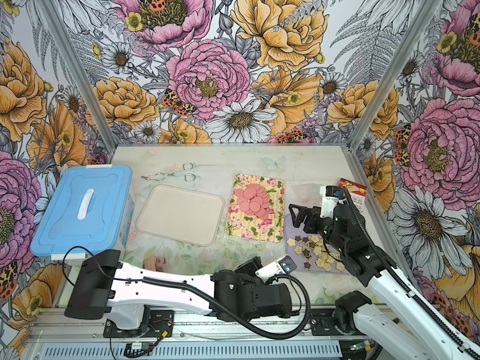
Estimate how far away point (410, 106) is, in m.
0.90
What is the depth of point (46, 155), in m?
0.82
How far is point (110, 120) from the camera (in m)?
1.16
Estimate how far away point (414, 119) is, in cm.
88.3
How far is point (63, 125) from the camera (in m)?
0.90
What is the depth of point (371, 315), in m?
0.62
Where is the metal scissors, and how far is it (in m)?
(187, 167), 1.156 m
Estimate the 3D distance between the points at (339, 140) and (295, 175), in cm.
34.2
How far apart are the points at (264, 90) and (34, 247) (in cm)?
96.6
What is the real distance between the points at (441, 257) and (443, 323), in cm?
43.7
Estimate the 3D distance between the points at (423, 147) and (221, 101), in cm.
75.6
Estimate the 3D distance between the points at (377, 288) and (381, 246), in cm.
46.2
